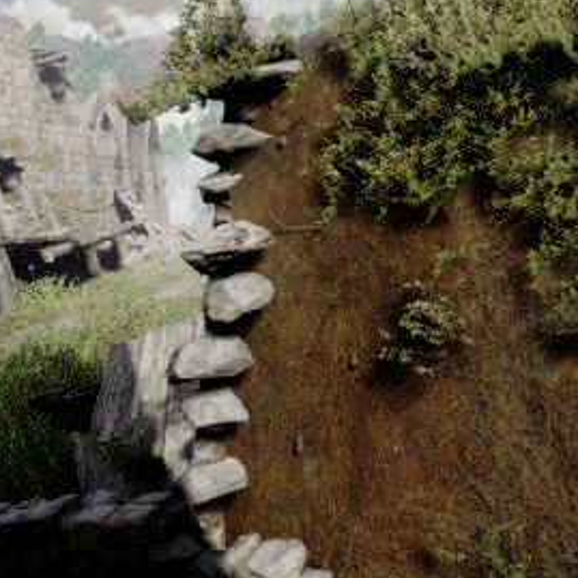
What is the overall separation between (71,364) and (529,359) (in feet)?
25.6

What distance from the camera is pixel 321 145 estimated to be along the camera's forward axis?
10.6 feet

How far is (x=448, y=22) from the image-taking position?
2.75 m

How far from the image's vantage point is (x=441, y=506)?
2651 mm

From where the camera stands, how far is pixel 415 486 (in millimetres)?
2756

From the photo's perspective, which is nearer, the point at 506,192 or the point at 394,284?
the point at 506,192

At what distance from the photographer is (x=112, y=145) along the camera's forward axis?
3628cm

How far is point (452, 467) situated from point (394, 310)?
2.28 feet

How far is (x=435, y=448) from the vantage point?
2716mm

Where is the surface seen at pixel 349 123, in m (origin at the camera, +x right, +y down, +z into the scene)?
(0.29, -0.77, 3.17)

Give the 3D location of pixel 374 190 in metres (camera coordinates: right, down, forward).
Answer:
(0.39, -0.44, 3.04)

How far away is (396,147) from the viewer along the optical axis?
9.94 ft

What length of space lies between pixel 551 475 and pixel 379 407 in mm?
809

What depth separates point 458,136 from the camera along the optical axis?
2.75m

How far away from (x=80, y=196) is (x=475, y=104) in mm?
30313

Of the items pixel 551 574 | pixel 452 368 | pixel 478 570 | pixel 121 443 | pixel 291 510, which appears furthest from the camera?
pixel 121 443

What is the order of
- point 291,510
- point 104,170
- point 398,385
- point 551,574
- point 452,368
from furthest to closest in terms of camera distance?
point 104,170
point 291,510
point 398,385
point 452,368
point 551,574

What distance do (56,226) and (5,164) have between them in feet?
14.5

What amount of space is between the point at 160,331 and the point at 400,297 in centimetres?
464

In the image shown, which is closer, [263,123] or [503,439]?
[503,439]

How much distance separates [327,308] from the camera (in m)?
3.11

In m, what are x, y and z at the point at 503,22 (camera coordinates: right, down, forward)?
(0.88, -1.09, 2.69)

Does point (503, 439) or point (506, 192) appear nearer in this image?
point (503, 439)
